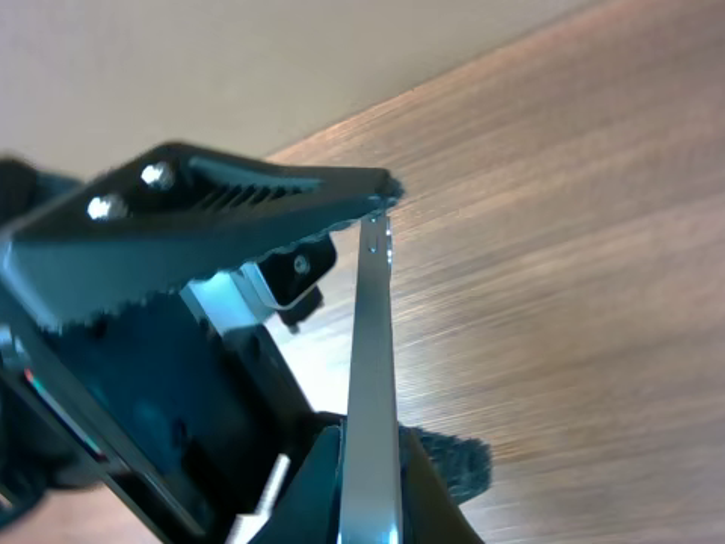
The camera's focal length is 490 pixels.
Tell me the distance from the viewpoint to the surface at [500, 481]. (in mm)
363 millimetres

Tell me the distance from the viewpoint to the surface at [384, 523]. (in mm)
67 millimetres

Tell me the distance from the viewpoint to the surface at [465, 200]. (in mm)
462 millimetres

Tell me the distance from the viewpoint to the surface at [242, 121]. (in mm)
549 millimetres

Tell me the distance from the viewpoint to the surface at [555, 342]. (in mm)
382 millimetres

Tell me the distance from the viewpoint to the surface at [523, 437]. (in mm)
367 millimetres

